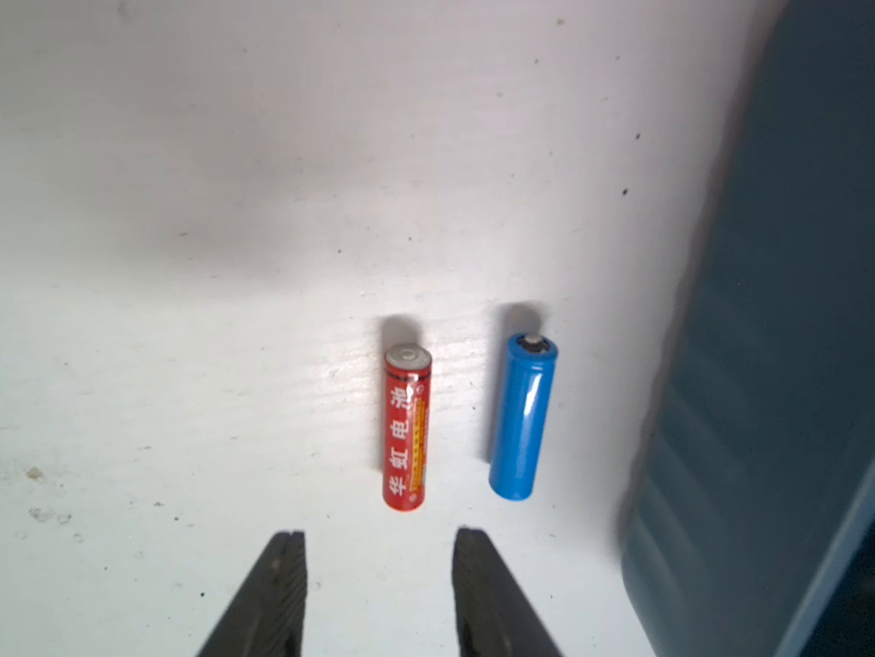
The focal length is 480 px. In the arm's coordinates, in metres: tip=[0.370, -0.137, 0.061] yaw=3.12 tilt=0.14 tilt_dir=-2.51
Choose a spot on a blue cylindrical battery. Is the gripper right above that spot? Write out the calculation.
Blue cylindrical battery: at (531, 354)
Going straight down, the gripper lands at: (367, 397)
Error right in the image ≈ 0.043 m
Error up in the image ≈ 0.017 m
Image right, in the arm's axes = (cos(yaw), sin(yaw)) = (cos(3.12), sin(3.12)) = (-1.000, 0.022)
Image up, in the arm's axes = (-sin(yaw), cos(yaw)) = (-0.022, -1.000)
Move = error right × image right + error up × image up = 0.043 × (-1.000, 0.022) + 0.017 × (-0.022, -1.000) = (-0.043, -0.016) m
Target = tip + move = (0.370, -0.137) + (-0.043, -0.016) = (0.327, -0.153) m
Length of the move = √((-0.043)² + (-0.016)²) = 0.046 m
Lined up (within 0.02 m)? 0.046 ≥ 0.02, so no
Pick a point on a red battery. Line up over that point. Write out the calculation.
Red battery: at (407, 357)
Going straight down, the gripper lands at: (367, 397)
Error right in the image ≈ 0.011 m
Error up in the image ≈ 0.016 m
Image right, in the arm's axes = (cos(yaw), sin(yaw)) = (cos(3.12), sin(3.12)) = (-1.000, 0.022)
Image up, in the arm's axes = (-sin(yaw), cos(yaw)) = (-0.022, -1.000)
Move = error right × image right + error up × image up = 0.011 × (-1.000, 0.022) + 0.016 × (-0.022, -1.000) = (-0.011, -0.016) m
Target = tip + move = (0.370, -0.137) + (-0.011, -0.016) = (0.359, -0.153) m
Length of the move = √((-0.011)² + (-0.016)²) = 0.019 m
Lined up before the move (within 0.02 m)? 0.019 < 0.02, so yes
